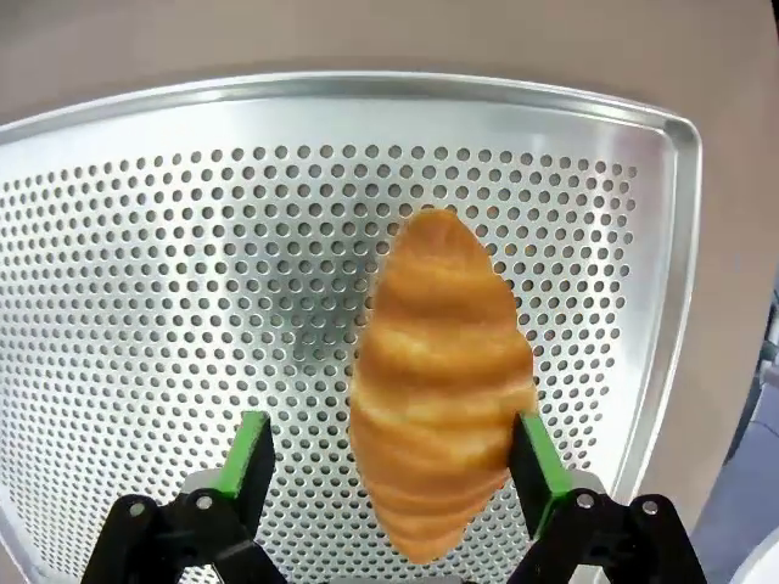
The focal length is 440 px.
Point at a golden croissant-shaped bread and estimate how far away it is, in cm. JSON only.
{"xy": [442, 383], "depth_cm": 13.1}
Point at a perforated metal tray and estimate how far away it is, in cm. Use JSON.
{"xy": [196, 231], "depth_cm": 15.6}
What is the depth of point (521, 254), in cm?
16.4
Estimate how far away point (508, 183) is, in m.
0.16
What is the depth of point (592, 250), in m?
0.17
